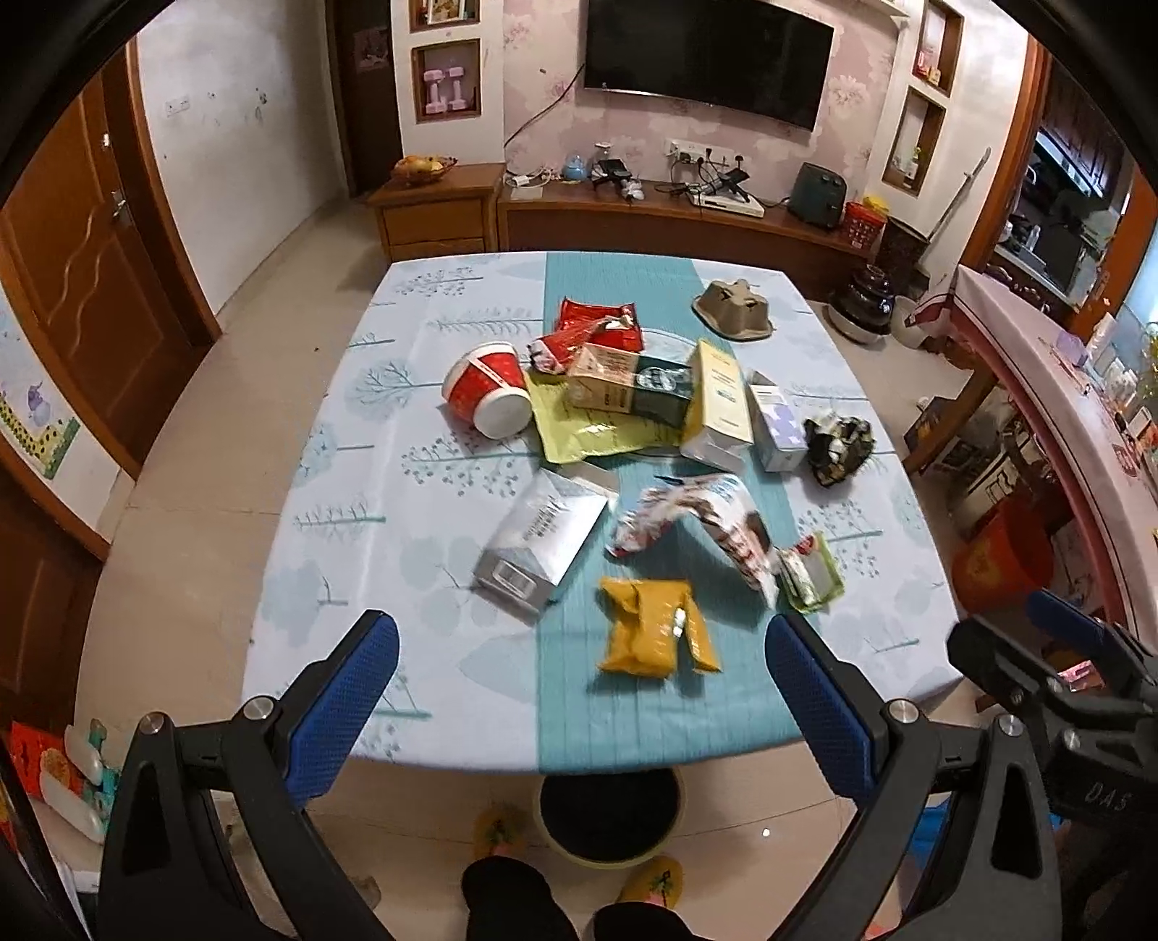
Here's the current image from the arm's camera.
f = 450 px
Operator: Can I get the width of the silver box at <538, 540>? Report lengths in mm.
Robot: 62
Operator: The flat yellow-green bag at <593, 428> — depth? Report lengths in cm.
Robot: 38
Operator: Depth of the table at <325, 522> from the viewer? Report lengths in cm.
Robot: 34
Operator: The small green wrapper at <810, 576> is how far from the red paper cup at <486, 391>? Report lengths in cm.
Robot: 31
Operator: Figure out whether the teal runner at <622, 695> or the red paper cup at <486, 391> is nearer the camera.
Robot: teal runner
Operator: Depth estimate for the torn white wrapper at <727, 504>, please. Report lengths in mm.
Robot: 296
